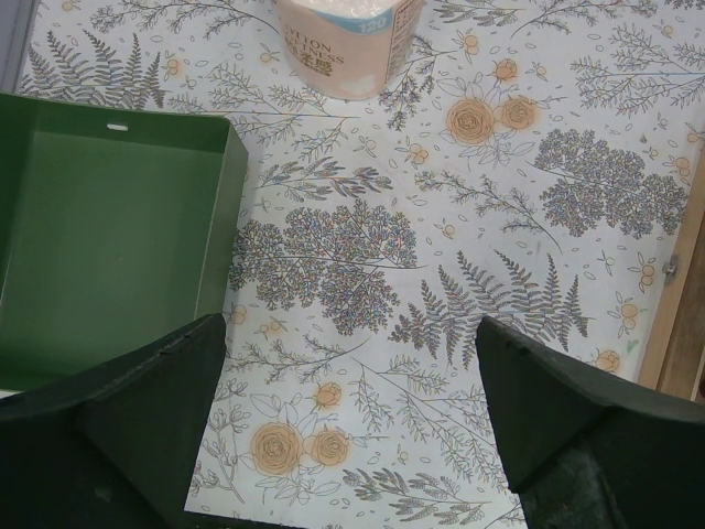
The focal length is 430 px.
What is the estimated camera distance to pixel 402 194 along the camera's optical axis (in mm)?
346

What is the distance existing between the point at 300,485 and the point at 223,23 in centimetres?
38.0

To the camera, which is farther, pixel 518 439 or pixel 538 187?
pixel 538 187

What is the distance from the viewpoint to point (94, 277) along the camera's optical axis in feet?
1.100

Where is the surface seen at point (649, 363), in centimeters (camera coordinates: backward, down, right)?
(-32.5, 7.2, 22.6)

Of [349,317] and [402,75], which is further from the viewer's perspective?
[402,75]

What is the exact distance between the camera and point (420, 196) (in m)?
0.346

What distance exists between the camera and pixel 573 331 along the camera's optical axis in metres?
0.335

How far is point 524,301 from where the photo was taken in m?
0.337

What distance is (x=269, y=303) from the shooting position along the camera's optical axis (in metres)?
0.336

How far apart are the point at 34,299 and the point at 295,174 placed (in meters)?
0.227

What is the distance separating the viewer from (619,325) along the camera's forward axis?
0.336 metres

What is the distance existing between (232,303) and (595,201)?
30.2cm

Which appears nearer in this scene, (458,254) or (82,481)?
(82,481)

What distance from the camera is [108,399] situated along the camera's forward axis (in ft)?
0.263

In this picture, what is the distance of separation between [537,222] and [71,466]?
0.343 meters

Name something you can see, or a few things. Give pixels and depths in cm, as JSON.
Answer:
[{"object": "green tray", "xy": [111, 211], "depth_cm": 34.1}]

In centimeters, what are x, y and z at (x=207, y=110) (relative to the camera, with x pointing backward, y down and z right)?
(-35.3, -13.0, -12.1)
